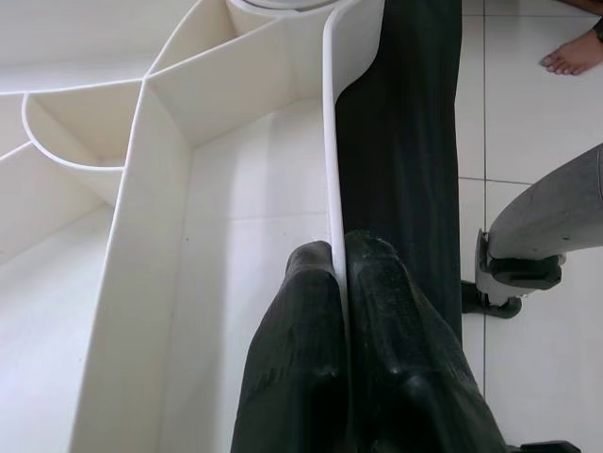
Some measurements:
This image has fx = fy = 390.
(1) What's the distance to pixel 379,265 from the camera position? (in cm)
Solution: ~7.3 cm
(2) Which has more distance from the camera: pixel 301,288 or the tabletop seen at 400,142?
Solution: the tabletop seen at 400,142
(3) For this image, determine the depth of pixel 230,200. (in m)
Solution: ~0.156 m
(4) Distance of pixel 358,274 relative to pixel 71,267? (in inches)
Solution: ~5.7 in
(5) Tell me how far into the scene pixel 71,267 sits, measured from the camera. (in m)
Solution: ~0.166 m
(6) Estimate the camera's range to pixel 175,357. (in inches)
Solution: ~5.0 in
